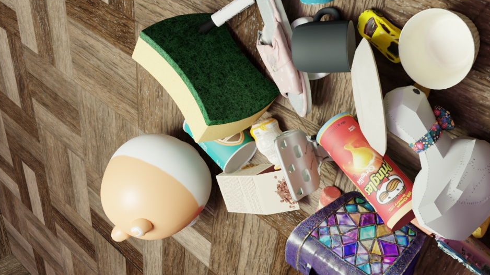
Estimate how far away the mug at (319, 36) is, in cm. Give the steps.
Endpoints: (325, 7), (325, 73)
Physical span ≈ 11.2 cm
Apparent span = 73 − 7 = 66 px
Focal length ≈ 480 px
Depth = focal length × physical span / apparent span = 480 × 11.2 / 66 = 81.5 cm
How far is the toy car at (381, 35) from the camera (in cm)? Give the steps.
Endpoints: (357, 23), (400, 60)
Physical span ≈ 9.2 cm
Apparent span = √((400 − 357)² + (60 − 23)²) = 57 px
Depth = focal length × physical span / apparent span = 480 × 9.2 / 57 = 77.5 cm
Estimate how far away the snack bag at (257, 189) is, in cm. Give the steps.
Endpoints: (216, 176), (298, 209)
Physical span ≈ 20.3 cm
Apparent span = √((298 − 216)² + (209 − 176)²) = 88 px
Depth = focal length × physical span / apparent span = 480 × 20.3 / 88 = 110.7 cm
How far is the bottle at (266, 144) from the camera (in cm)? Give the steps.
Endpoints: (258, 120), (280, 168)
Physical span ≈ 11.2 cm
Apparent span = √((280 − 258)² + (168 − 120)²) = 53 px
Depth = focal length × physical span / apparent span = 480 × 11.2 / 53 = 101.4 cm
